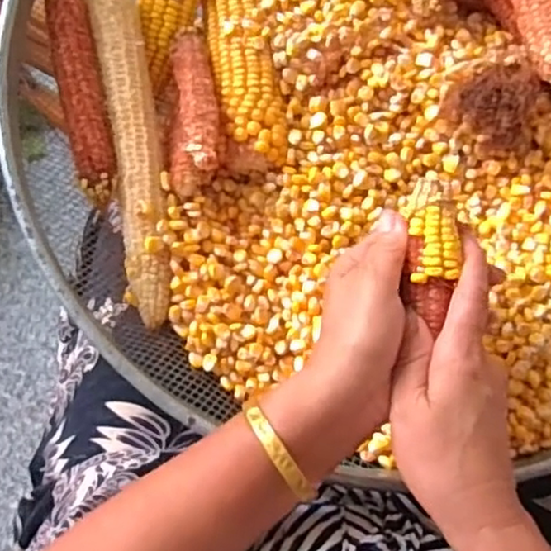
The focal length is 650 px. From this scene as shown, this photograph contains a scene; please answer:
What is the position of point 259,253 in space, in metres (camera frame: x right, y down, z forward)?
(-0.011, -0.015, 0.447)

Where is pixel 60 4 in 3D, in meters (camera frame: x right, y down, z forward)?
(-0.141, -0.177, 0.418)

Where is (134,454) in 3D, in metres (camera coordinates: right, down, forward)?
(-0.090, 0.115, 0.408)

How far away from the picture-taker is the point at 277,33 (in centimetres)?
45.5

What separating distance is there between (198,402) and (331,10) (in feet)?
0.940

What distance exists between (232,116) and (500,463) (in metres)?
0.271

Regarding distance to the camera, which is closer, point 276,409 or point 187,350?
point 276,409

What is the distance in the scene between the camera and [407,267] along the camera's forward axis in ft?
1.166

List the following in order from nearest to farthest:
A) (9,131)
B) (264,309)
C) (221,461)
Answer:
(221,461) → (9,131) → (264,309)

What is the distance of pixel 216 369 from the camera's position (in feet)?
1.363

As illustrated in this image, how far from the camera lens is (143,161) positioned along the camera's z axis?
1.390ft

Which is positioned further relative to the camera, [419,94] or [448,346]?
[419,94]

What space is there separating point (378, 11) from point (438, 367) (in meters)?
0.269

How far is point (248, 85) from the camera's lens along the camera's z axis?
1.458ft

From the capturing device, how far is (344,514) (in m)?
0.369

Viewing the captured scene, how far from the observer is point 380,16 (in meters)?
0.462

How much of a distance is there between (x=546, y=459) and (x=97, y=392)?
0.939ft

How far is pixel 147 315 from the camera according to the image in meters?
0.414

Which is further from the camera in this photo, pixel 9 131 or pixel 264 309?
pixel 264 309

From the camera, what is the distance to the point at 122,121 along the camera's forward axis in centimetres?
42.5

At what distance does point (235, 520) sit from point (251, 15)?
33.3cm

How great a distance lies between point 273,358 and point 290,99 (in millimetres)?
182

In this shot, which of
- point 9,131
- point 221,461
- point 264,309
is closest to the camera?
point 221,461
